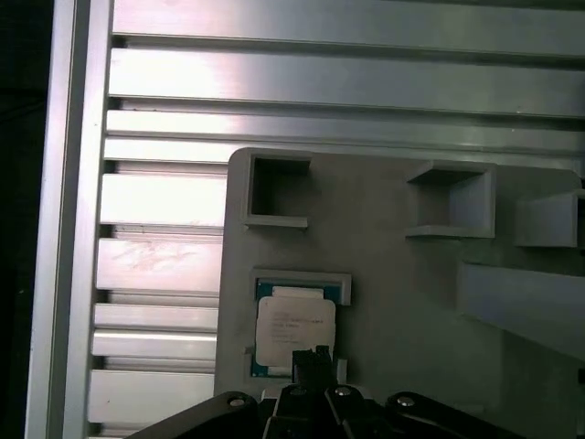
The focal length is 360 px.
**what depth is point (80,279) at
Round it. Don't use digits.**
twenty-two centimetres

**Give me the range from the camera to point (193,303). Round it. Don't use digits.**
twenty-two centimetres

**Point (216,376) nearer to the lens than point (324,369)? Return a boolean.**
false

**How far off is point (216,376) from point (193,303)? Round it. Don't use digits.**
five centimetres

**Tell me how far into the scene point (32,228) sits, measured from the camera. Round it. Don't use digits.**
one hundred five centimetres

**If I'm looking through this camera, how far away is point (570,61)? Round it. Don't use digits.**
twenty-three centimetres

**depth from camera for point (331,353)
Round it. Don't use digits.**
twenty centimetres

